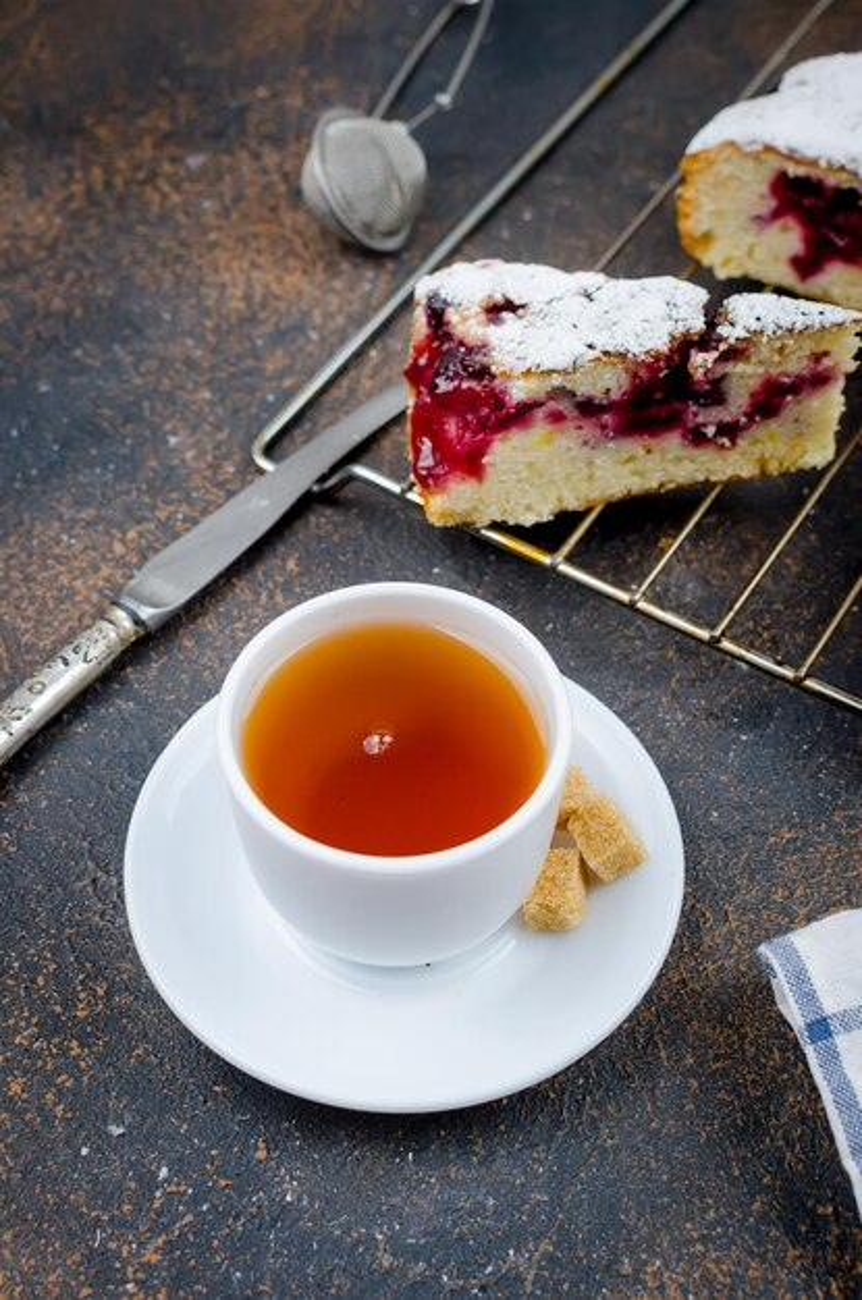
The white saucer: how wide? approx. 13.2 centimeters
Guess the length of the brown sugar cube at pixel [601, 831]. approx. 3.0 centimeters
Would a 4 centimeters slot accommodate the white teacup widthwise? no
How much is the width of the brown sugar cube at pixel [601, 831]? approx. 1.5 centimeters
the cup rim, width approx. 8.3 centimeters
If I drew a straight line from the amber tea at pixel [391, 742] to the white teacup at pixel [418, 881], how long would it be? approx. 5.2 centimeters
